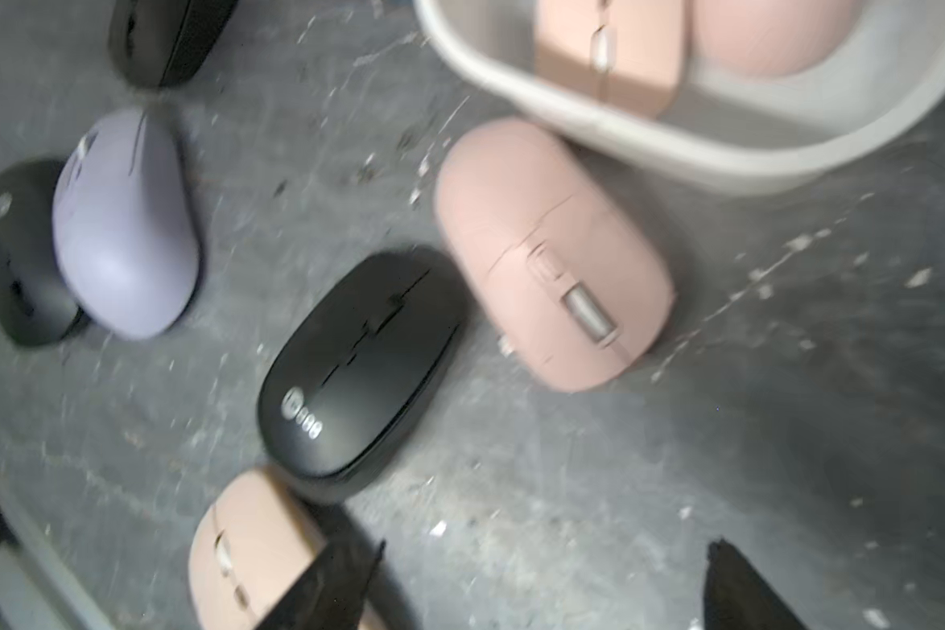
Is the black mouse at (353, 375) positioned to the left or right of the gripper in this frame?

Left, judging by the image.

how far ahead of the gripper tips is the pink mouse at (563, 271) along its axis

Still 96 mm.

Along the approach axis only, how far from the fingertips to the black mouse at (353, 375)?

Roughly 100 mm.

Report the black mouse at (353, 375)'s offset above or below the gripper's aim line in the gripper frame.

Go 39 mm down.

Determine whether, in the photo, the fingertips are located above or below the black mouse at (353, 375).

In the photo, the fingertips are below the black mouse at (353, 375).

